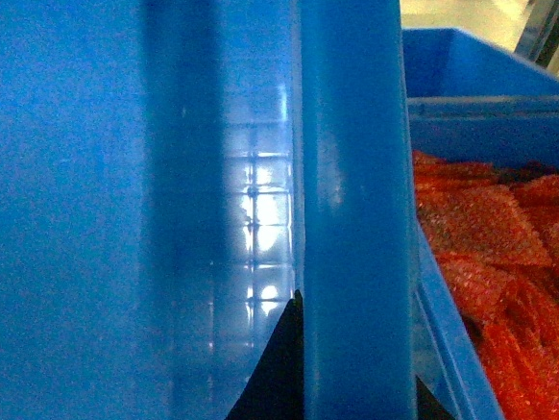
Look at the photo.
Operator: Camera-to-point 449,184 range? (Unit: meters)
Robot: Roughly 0.485 m.
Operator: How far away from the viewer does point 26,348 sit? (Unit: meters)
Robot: Roughly 0.209 m.
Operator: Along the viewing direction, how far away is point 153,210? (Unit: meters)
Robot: Roughly 0.222 m.
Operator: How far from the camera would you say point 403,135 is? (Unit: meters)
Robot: Roughly 0.065 m.
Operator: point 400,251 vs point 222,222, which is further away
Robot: Point 222,222.
